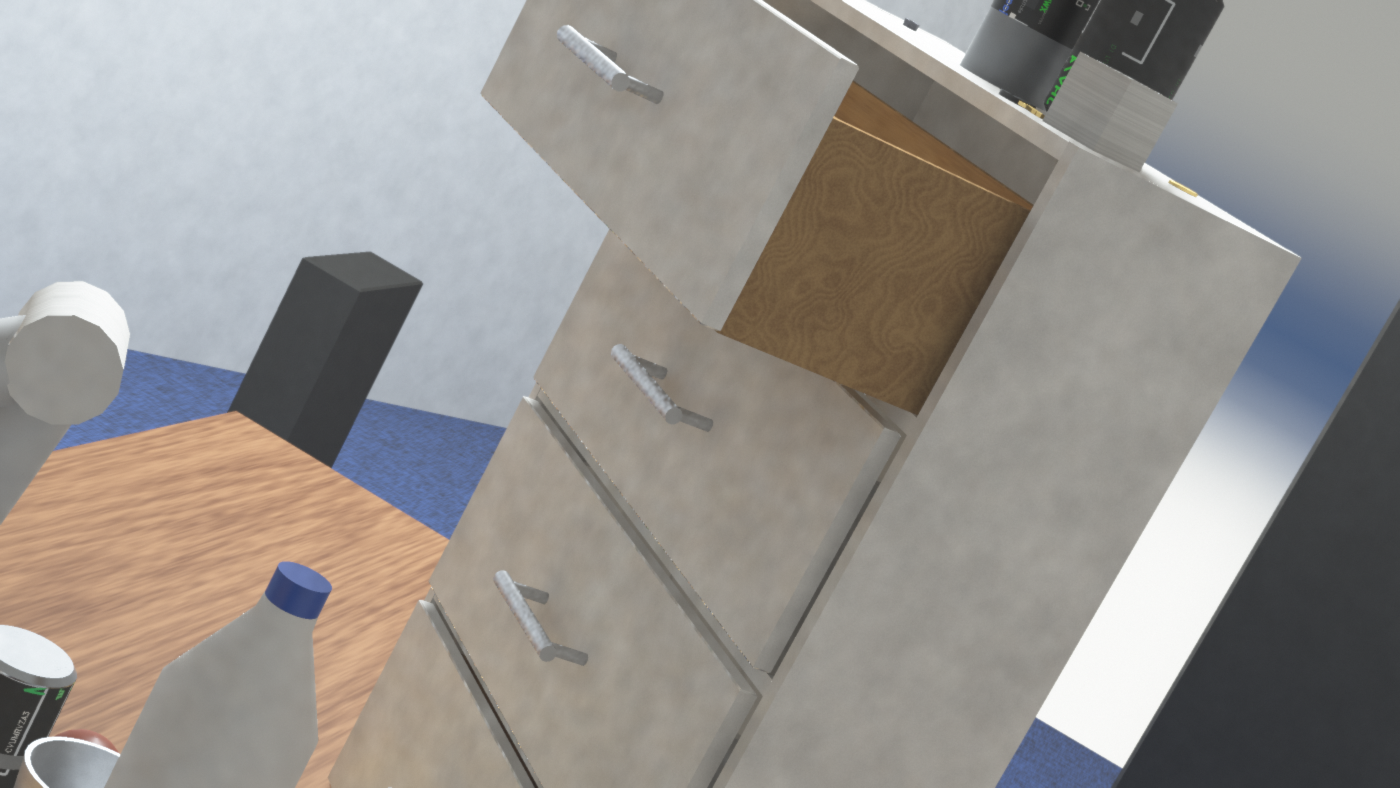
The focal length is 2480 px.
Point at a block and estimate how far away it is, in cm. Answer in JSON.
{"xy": [1109, 112], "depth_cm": 133.3}
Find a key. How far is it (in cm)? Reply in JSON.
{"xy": [1021, 103], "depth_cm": 139.7}
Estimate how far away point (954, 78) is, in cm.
141.1
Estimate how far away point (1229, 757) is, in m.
4.334
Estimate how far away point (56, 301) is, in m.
1.206
